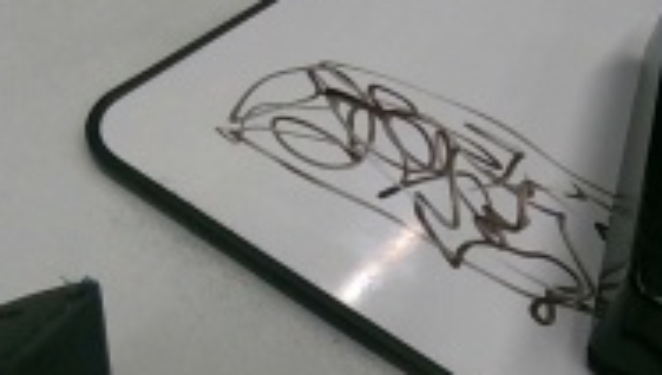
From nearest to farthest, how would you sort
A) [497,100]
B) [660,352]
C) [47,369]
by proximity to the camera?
[47,369], [660,352], [497,100]

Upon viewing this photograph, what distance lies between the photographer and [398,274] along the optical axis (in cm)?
17.2

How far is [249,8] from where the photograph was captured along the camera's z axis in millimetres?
241

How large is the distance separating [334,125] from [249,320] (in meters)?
0.064

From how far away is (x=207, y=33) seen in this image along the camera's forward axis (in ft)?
0.755

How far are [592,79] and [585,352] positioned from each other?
0.102m

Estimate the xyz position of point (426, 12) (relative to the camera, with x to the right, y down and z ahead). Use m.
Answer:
(0.031, -0.055, 0.248)

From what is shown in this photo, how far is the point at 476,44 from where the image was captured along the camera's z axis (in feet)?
0.779

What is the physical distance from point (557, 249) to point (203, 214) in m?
0.084

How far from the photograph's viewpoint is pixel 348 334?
163 mm

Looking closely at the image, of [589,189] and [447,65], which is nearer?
[589,189]

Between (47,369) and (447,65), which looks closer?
(47,369)

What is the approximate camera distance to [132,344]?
16.0 centimetres

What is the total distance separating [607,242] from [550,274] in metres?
0.017

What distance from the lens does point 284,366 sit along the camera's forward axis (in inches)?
6.21

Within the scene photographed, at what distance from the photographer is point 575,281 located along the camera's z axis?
173mm

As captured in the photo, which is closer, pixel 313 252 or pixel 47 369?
pixel 47 369

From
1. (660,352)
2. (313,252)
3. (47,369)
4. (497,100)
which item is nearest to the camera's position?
(47,369)

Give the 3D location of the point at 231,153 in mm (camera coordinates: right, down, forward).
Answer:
(-24, -8, 197)

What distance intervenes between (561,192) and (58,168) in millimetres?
124

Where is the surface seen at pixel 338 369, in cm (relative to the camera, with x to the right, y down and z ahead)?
(0.2, 3.8, 15.7)

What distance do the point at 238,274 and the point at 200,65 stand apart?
0.240 ft

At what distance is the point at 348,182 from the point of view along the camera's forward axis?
0.192 m
